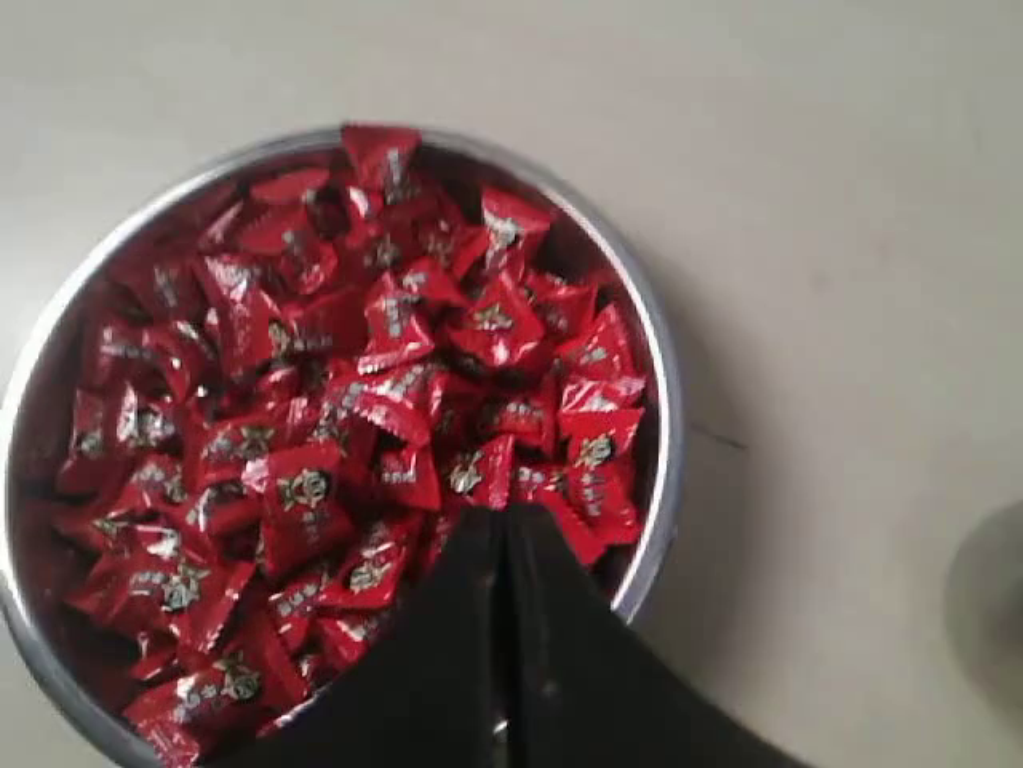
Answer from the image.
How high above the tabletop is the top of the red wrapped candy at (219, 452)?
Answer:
Approx. 0.041 metres
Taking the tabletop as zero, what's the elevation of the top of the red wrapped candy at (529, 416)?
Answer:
Approx. 0.020 metres
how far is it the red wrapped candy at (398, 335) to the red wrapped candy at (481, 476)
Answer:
Approx. 0.056 metres
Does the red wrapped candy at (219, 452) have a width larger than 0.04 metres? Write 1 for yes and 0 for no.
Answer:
0
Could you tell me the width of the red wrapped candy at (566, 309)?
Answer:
Approx. 0.023 metres
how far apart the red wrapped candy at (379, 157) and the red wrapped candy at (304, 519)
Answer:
Approx. 0.132 metres
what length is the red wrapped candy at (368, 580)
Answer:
Approx. 0.037 metres
